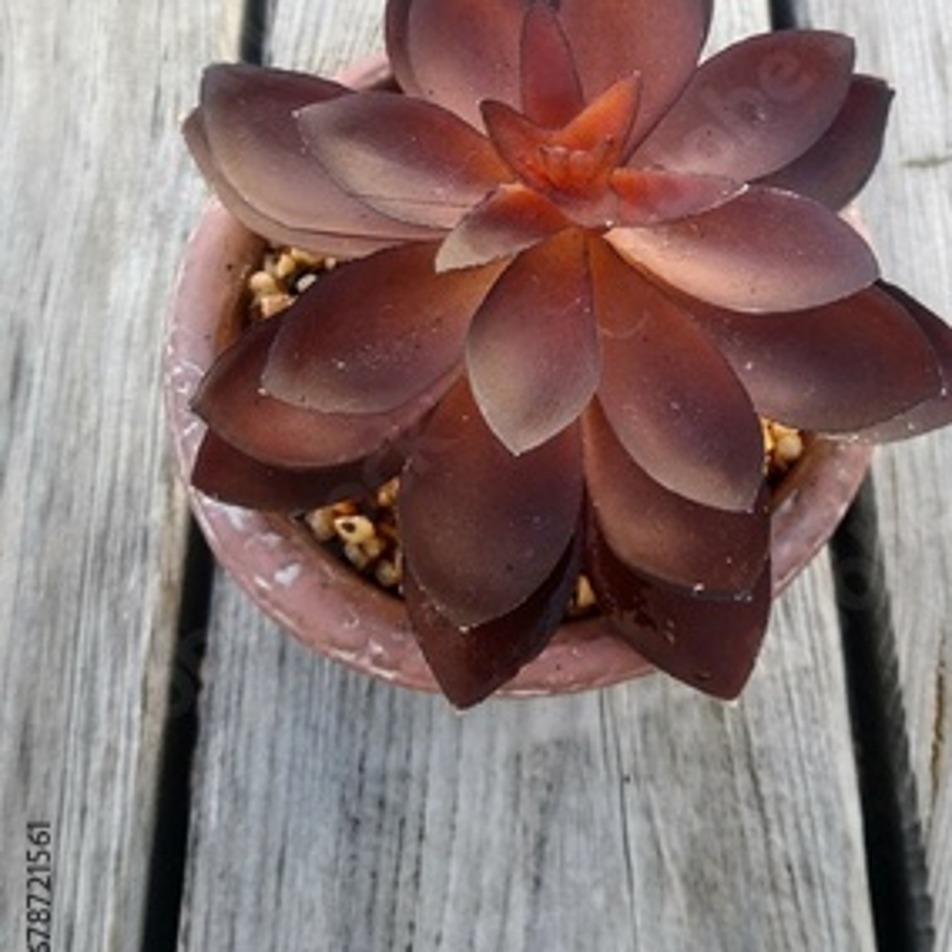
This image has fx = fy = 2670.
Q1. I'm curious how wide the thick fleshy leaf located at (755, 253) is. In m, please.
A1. ~0.018 m

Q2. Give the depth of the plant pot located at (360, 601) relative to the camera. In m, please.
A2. ~0.444 m

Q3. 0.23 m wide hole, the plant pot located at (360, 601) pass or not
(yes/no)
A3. Yes

